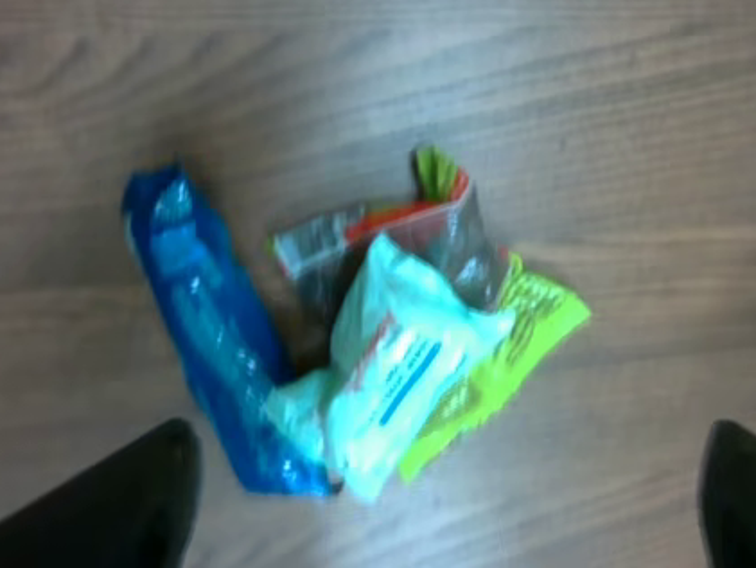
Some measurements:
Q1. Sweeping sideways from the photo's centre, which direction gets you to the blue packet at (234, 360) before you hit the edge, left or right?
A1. left

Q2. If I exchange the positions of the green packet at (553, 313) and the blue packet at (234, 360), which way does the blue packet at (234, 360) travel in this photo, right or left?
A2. right

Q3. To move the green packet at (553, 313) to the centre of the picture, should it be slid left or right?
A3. left

